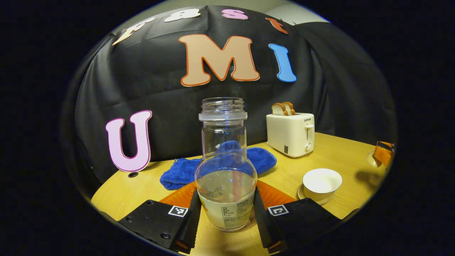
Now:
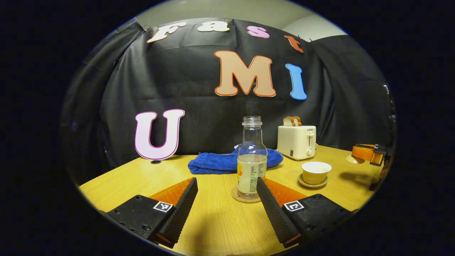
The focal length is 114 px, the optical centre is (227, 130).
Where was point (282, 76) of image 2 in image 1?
[266, 56]
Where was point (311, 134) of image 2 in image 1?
[310, 125]
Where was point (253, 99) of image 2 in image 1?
[231, 85]
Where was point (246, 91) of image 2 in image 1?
[221, 77]
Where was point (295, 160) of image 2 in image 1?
[291, 157]
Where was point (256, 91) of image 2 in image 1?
[234, 76]
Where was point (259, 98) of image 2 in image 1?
[239, 84]
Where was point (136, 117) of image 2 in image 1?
[106, 127]
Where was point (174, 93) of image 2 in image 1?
[138, 92]
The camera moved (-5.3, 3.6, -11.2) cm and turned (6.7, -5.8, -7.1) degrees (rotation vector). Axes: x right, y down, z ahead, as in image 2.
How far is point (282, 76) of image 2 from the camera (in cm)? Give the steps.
Match in image 1: (266, 56)
Lens distortion: too large to triangulate
Depth ≈ 61.2 cm
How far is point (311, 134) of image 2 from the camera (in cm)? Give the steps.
Match in image 1: (310, 125)
Lens distortion: too large to triangulate
Depth ≈ 40.8 cm
